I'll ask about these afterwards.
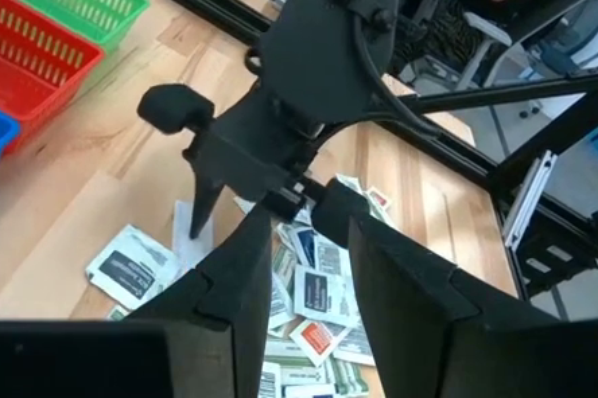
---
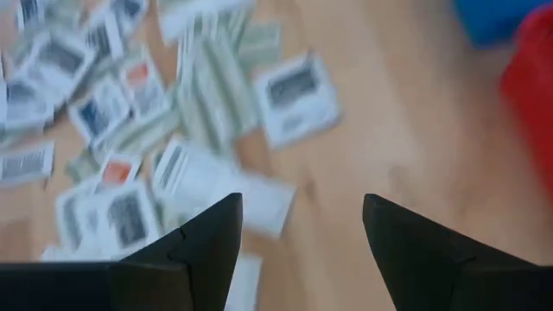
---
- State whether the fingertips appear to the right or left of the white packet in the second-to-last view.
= right
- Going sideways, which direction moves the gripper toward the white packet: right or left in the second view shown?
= left
